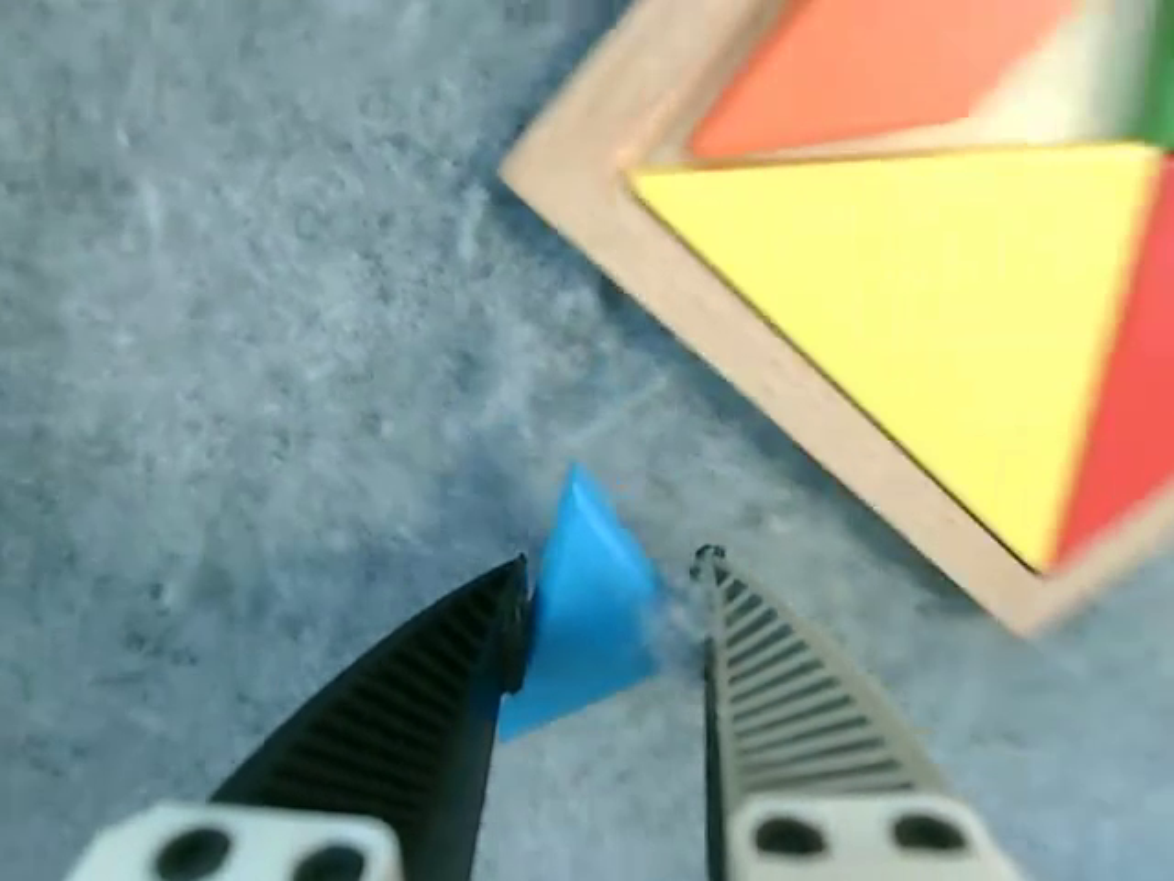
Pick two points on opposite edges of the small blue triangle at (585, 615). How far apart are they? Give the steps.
Actual span: about 1.8 cm
Edges: (534, 601), (649, 632)
Span in the image = sqrt((649 - 534)^2 + (632 - 601)^2) = 119 px
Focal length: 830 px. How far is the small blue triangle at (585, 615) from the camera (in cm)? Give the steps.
Depth = focal length * actual span / span in the image = 830 * 1.8 / 119 = 12.6 cm
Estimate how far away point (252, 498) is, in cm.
13.6
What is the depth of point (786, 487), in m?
0.14
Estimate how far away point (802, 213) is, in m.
0.11
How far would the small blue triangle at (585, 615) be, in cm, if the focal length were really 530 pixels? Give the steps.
Depth = focal length * actual span / span in the image = 530 * 1.8 / 119 = 8.0 cm
